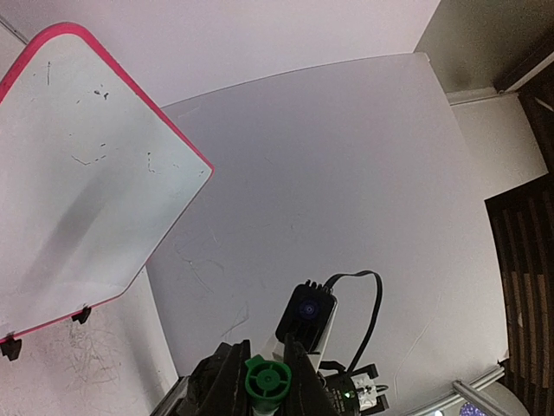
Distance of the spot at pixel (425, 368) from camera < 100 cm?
yes
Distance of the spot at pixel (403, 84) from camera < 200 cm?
yes
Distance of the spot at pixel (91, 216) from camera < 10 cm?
no
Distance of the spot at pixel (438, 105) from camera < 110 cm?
yes
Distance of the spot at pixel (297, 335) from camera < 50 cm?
yes
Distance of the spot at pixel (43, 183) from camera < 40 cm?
yes
